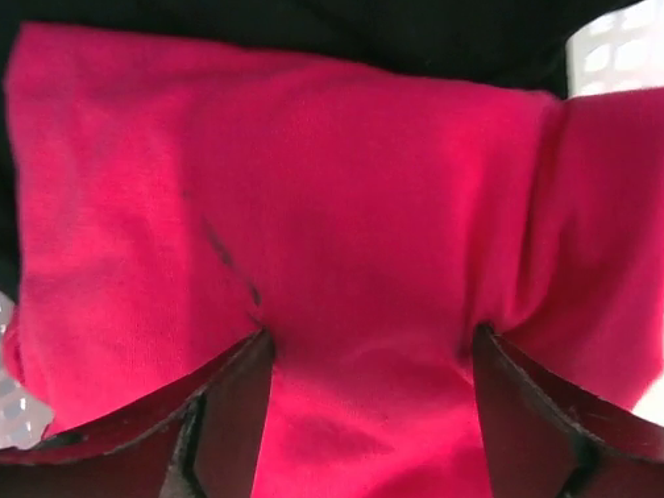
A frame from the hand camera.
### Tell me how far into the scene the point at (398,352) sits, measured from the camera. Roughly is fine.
Roughly 13cm.

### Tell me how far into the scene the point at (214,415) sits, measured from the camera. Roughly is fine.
Roughly 10cm.

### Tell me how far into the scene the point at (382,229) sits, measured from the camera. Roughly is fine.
Roughly 13cm.

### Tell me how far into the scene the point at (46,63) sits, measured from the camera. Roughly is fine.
Roughly 15cm.

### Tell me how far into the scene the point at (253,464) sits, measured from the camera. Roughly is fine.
Roughly 13cm.

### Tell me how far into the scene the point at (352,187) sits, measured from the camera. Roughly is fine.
Roughly 13cm.

